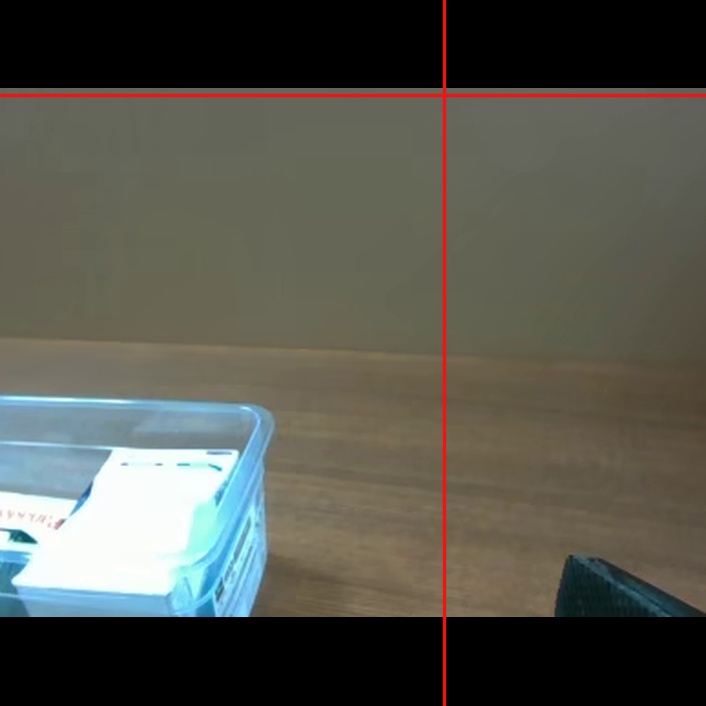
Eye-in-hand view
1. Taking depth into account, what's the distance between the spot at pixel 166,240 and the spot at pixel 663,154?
47 cm.
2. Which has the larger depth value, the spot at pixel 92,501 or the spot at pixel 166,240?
The spot at pixel 166,240.
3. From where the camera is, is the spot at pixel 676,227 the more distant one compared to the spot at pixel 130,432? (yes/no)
Yes.
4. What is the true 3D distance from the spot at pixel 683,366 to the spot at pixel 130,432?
50 cm.
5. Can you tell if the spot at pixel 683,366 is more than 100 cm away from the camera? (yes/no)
No.
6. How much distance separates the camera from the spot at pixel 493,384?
56 cm.
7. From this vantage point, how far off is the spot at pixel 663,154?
51 cm.
